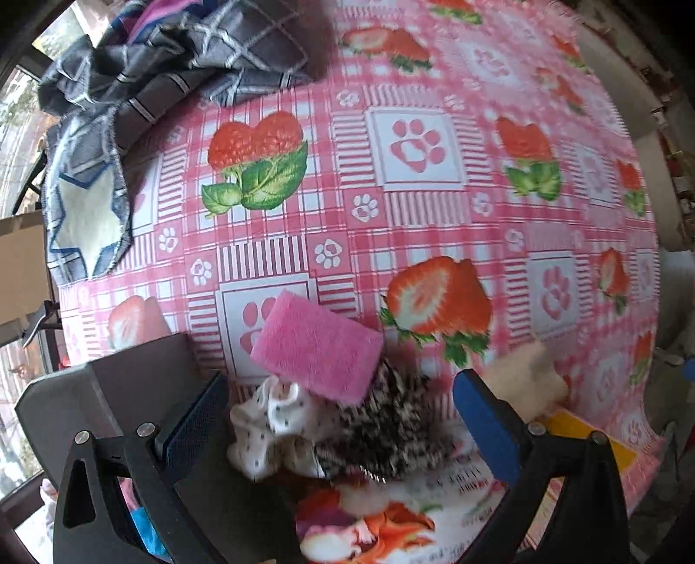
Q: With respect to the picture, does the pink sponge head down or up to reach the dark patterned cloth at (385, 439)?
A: Down.
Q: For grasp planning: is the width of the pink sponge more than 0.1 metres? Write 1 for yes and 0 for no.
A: 0
